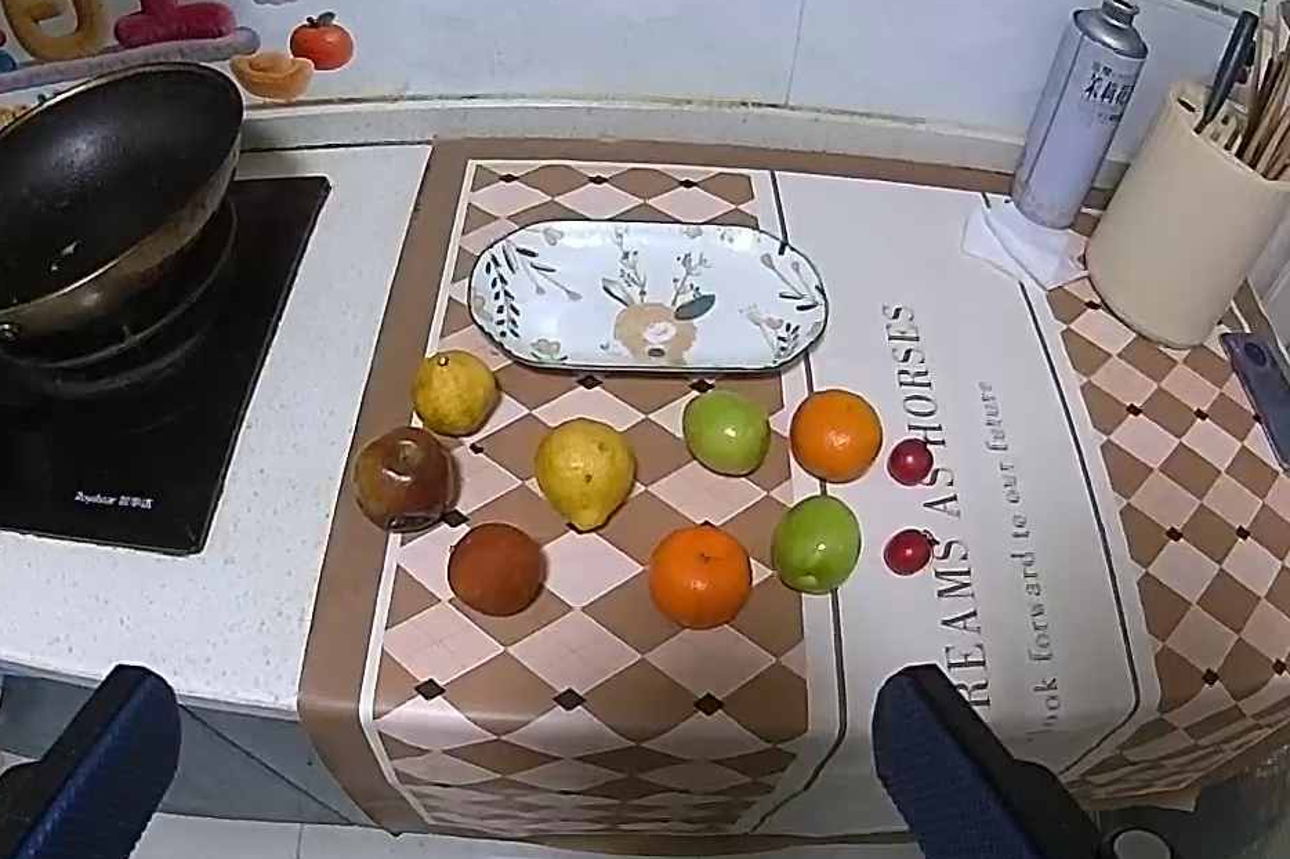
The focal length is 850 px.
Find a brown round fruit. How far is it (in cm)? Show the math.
Position in the image: (497, 566)
Edge pixels: (448, 570), (544, 570)
Size in pixels = 544 − 448 = 96 px
True size ≈ 5.8 cm
Distance = focal length × true size ÷ size in pixels = 850 × 5.8 ÷ 96 = 51.4 cm
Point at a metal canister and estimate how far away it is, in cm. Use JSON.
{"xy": [1104, 55], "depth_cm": 56.1}
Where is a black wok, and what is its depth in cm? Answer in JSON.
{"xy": [98, 185], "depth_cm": 70.0}
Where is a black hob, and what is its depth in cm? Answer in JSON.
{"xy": [120, 466], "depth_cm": 59.9}
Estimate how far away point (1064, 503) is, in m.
0.541
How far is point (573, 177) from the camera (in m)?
0.773
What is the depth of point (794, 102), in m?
0.759
